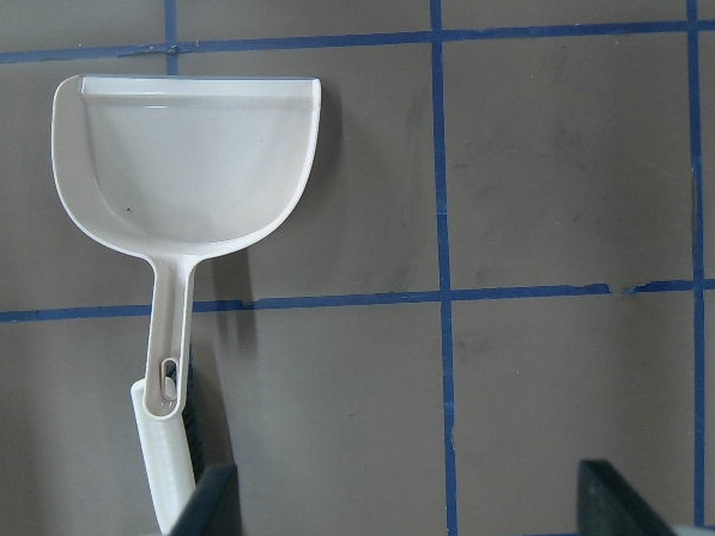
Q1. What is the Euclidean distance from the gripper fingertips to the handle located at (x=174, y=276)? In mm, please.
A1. 341 millimeters

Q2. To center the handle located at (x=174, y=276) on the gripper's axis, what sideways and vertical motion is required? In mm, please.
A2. left: 168 millimeters; up: 29 millimeters

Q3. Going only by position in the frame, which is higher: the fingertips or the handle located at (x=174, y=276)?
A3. the handle located at (x=174, y=276)

